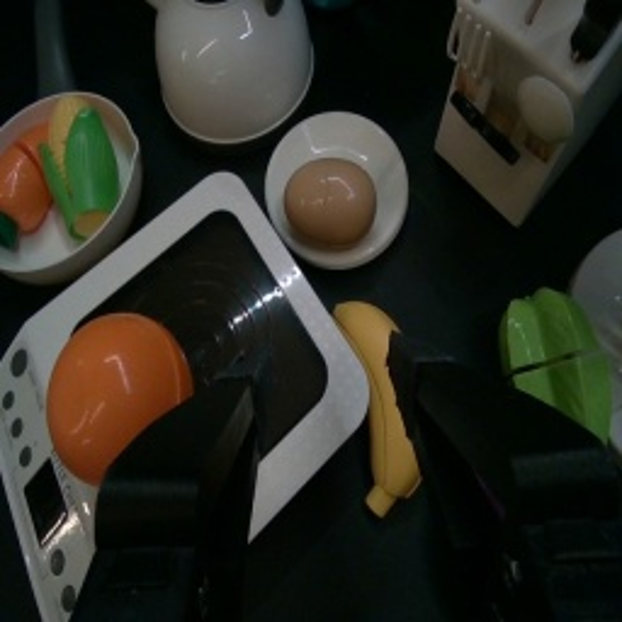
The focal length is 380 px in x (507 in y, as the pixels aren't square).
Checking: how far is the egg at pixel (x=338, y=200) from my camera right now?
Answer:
That's 21.0 centimeters.
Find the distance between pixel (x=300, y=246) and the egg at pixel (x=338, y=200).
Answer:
About 3.2 centimeters.
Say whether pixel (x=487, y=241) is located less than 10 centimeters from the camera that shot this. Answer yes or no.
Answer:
no
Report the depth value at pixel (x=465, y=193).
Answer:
24.3 centimeters or so.
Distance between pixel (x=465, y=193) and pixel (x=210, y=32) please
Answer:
The distance is about 17.4 centimeters.
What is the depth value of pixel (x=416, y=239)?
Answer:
Close to 23.4 centimeters.
